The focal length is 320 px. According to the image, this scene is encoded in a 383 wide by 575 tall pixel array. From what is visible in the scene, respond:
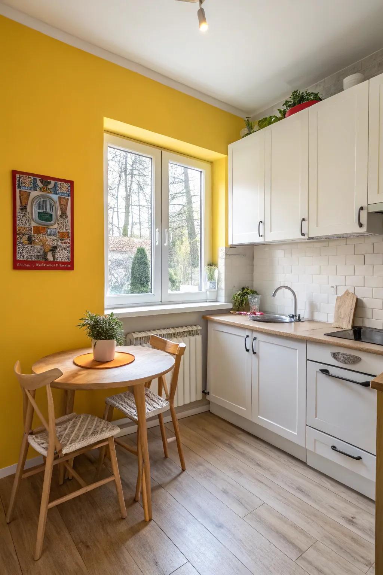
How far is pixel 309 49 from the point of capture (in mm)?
2307

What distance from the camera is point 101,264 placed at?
2.41 m

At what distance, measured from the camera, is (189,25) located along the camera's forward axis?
83.1 inches

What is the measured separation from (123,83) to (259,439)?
2.97 meters

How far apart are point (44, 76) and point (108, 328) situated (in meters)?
1.70

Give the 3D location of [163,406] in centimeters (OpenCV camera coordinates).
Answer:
(-18, 75, 204)

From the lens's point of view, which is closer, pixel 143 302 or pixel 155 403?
pixel 155 403

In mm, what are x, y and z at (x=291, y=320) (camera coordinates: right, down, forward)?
(848, 280, 2740)

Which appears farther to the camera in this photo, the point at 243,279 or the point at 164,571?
the point at 243,279

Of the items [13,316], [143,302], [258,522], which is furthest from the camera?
[143,302]

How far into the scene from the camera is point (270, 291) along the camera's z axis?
320 cm

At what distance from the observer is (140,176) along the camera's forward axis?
9.35 ft

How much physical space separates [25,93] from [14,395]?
6.32 ft

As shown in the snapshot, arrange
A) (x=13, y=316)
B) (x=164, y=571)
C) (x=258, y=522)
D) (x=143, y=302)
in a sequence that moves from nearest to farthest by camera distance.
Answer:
(x=164, y=571), (x=258, y=522), (x=13, y=316), (x=143, y=302)

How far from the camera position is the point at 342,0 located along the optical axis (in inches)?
74.6

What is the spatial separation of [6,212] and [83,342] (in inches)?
39.6

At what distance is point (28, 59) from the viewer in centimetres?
206

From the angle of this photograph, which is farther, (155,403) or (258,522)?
(155,403)

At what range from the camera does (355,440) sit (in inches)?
74.7

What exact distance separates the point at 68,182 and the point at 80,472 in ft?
6.40

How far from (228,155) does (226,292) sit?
1332 mm

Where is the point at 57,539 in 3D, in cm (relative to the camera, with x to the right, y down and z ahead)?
(-66, 124, 160)

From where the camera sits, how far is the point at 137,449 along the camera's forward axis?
188cm
